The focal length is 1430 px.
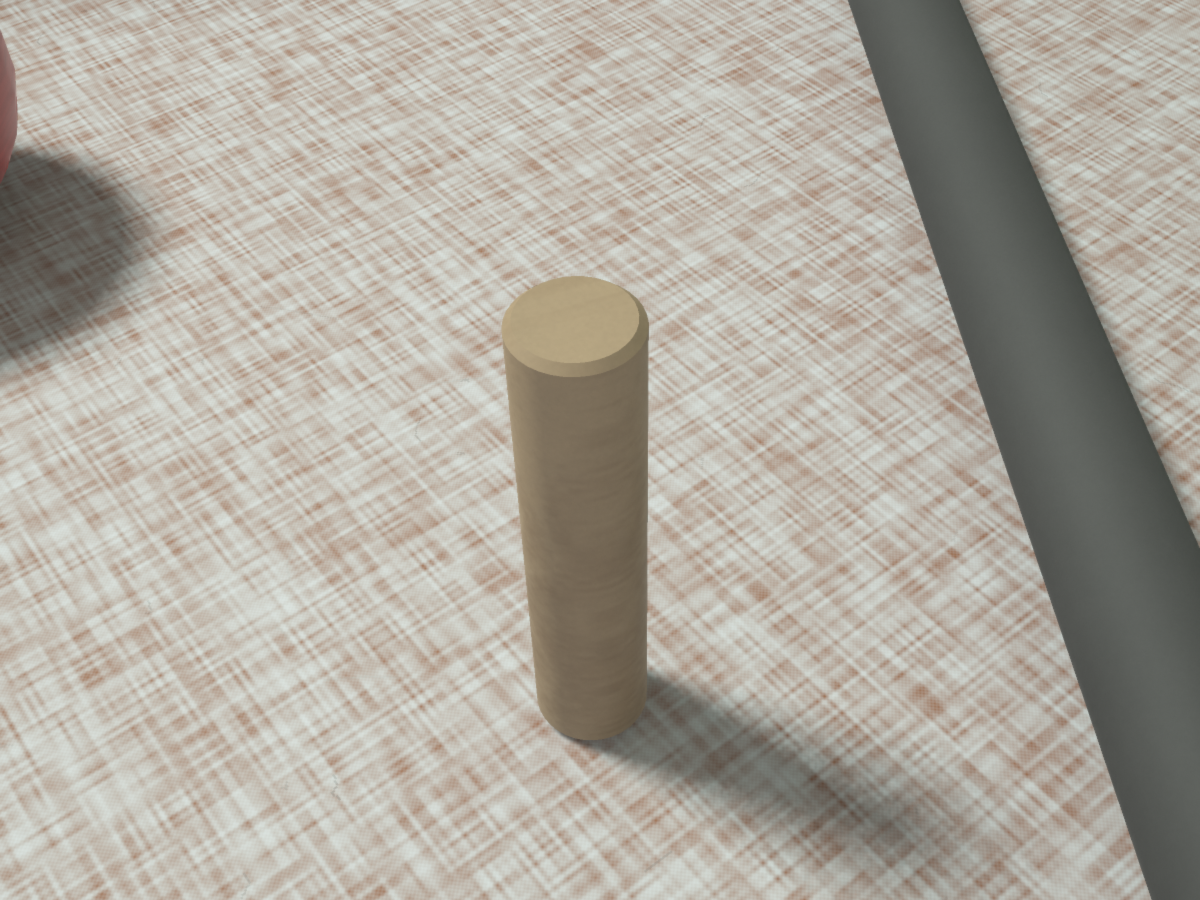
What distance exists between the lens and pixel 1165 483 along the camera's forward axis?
23.8 centimetres

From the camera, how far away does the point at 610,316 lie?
17.6 centimetres

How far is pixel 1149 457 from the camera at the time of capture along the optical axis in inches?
9.48

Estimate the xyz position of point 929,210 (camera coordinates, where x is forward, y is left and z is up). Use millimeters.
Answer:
(300, -69, 50)

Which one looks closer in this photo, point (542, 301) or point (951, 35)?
point (542, 301)

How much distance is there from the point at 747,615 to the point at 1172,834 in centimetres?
7.8

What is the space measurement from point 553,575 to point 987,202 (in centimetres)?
13.7

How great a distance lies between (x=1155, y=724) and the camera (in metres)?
0.207

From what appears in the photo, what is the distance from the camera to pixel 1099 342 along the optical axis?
260 mm

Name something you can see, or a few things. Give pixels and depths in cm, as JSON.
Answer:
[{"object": "cylinder", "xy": [582, 496], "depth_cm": 18.7}]

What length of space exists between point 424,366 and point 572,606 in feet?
0.333

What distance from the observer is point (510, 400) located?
0.598ft

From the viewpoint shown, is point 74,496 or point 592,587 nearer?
point 592,587

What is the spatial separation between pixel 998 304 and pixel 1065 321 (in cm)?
1.3

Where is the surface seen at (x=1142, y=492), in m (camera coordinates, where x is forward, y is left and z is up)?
(0.233, -0.088, -0.007)

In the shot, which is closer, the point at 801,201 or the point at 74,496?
the point at 74,496

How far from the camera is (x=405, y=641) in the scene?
0.811 ft

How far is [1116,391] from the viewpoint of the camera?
0.822ft
